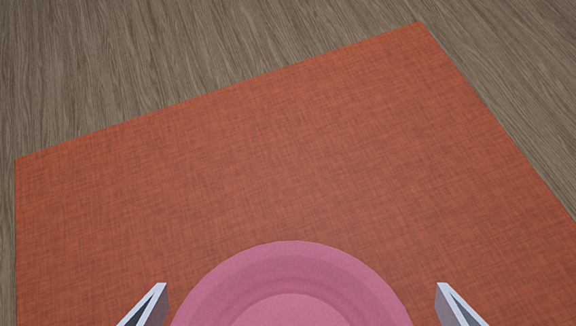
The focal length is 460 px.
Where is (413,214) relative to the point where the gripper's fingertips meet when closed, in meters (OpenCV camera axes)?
(0.134, 0.010, 0.341)

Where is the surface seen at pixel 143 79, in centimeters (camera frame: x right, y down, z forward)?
(-47.4, -27.3, 150.4)

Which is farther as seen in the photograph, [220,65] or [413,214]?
[220,65]

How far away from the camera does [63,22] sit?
1.708 meters

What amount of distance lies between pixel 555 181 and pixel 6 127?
1.611 meters

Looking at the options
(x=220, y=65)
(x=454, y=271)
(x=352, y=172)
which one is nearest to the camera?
(x=454, y=271)

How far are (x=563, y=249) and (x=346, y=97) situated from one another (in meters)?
0.301

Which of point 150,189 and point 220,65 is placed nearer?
point 150,189

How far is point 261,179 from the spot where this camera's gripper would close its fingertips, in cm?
39.0

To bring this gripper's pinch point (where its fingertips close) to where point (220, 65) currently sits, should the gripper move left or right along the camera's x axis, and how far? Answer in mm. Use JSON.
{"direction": "left", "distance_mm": 225}

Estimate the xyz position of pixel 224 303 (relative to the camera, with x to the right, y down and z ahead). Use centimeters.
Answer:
(-6.5, 14.4, 47.0)

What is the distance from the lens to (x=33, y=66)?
1.600 meters

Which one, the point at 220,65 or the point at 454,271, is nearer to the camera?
the point at 454,271

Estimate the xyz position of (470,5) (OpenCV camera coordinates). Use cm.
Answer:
(60.0, -51.9, 150.6)

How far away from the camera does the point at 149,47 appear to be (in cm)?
158.2

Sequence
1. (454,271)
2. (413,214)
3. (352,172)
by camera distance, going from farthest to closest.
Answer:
(352,172), (413,214), (454,271)

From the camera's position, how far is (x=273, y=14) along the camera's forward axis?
5.230 feet

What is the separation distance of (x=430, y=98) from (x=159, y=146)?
0.356 metres

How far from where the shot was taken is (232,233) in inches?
20.48

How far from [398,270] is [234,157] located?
9.38 inches

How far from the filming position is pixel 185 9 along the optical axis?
166.2cm

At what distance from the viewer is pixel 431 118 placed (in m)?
0.570

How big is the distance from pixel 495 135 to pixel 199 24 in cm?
128.8

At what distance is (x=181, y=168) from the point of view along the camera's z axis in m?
0.575

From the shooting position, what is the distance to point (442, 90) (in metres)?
0.590

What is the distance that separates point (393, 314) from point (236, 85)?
0.365 m

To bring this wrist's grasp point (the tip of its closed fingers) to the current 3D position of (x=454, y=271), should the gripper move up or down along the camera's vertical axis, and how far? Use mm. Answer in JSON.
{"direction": "down", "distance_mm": 63}
